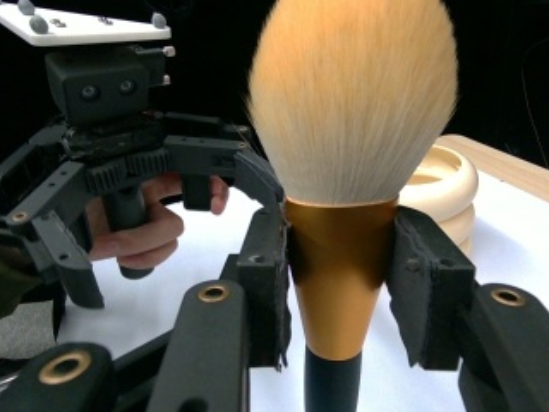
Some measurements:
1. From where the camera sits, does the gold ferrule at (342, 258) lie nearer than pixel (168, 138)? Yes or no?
yes
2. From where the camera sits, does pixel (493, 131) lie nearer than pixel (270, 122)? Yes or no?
no
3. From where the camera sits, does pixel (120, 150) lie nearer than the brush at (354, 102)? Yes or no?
no
